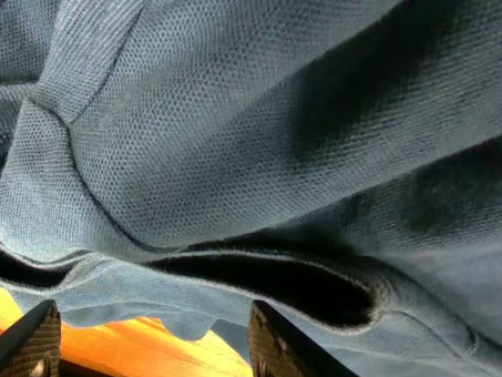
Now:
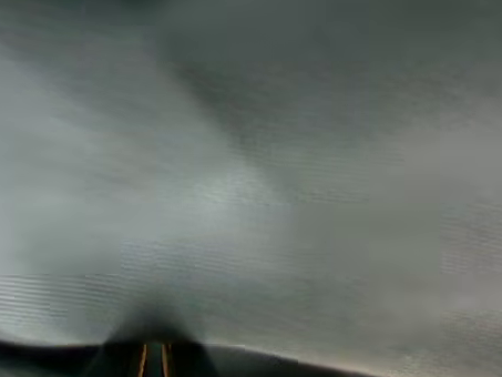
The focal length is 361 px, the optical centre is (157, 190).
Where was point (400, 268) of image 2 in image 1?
out of view
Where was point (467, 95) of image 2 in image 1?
out of view
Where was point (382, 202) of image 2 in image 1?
out of view
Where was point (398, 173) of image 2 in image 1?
out of view
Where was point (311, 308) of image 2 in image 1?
out of view
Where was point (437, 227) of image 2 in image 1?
out of view
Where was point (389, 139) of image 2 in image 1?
out of view
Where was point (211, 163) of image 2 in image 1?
out of view
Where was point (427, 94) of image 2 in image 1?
out of view
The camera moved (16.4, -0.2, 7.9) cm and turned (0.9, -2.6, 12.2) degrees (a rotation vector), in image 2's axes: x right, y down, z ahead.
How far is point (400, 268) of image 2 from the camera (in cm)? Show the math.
In image 1: out of view, so can't triangulate
Depth by eye ~ 7.8 cm
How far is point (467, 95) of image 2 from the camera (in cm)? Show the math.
In image 1: out of view, so can't triangulate
Depth by eye ~ 5.7 cm
